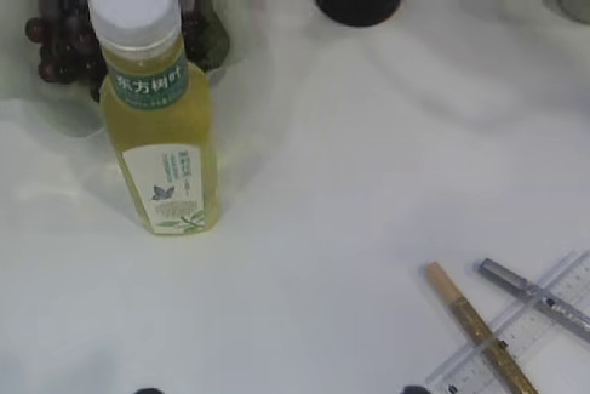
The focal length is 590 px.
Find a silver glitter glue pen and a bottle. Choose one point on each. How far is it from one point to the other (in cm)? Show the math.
Silver glitter glue pen: pixel (586, 327), depth ≈ 43.0 cm
Bottle: pixel (155, 97), depth ≈ 30.6 cm
Gap in the image plane ≈ 31.3 cm
Depth gap = 43.0 − 30.6 = 12.4 cm
Distance = √(gap in the image plane² + depth gap²) = √(31.3² + 12.4²) = 33.7 cm
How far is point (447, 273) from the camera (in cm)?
44.9
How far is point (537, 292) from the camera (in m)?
0.438
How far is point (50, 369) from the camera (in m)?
0.411
